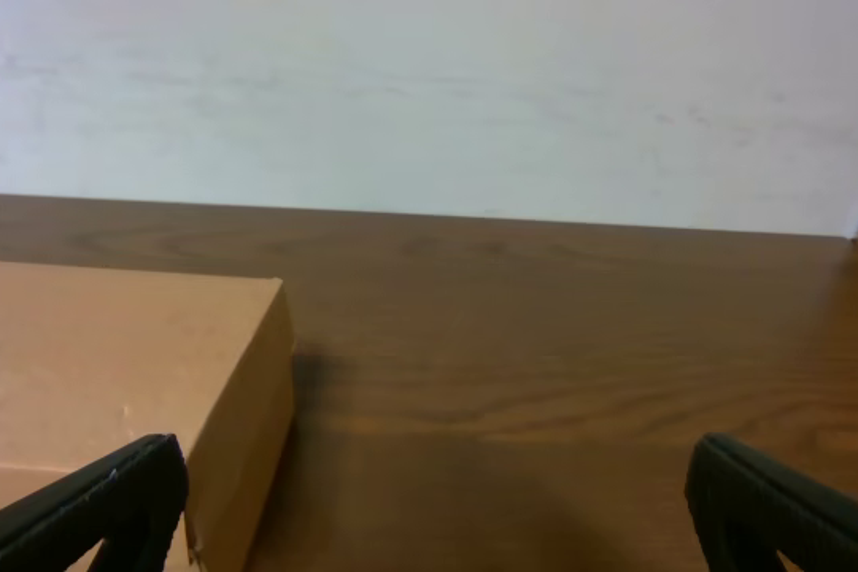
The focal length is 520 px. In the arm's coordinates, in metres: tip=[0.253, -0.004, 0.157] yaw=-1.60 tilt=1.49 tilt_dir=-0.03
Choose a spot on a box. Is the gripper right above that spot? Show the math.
Box: pixel (86, 358)
Where the gripper would land: below the picture
Error right in the picture ≈ -0.138 m
Error up in the picture ≈ 0.101 m
Picture right, in the arm's axes = (cos(yaw), sin(yaw)) = (cos(-1.60), sin(-1.60)) = (-0.029, -1.000)
Picture up, in the arm's axes = (-sin(yaw), cos(yaw)) = (1.000, -0.029)
Move = error right × picture right + error up × picture up = -0.138 × (-0.029, -1.000) + 0.101 × (1.000, -0.029) = (0.105, 0.135) m
Goal = tip + move = (0.253, -0.004) + (0.105, 0.135) = (0.358, 0.131) m
Length of the move = √(0.105² + 0.135²) = 0.171 m
Lined up (within 0.02 m)? 0.171 ≥ 0.02, so no
